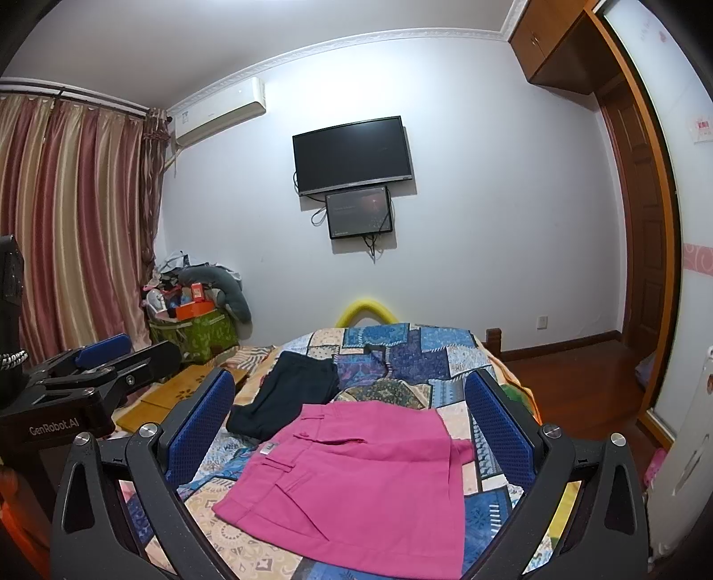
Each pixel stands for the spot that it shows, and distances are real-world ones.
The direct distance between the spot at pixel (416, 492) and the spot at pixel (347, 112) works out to 1.98 metres.
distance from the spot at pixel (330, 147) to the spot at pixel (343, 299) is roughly 1.01 metres
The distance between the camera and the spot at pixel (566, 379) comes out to 1.30 metres.
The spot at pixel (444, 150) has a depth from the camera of 1.52 metres.
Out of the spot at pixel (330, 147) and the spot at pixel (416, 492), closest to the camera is the spot at pixel (416, 492).
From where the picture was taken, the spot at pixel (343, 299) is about 1.85 metres away.
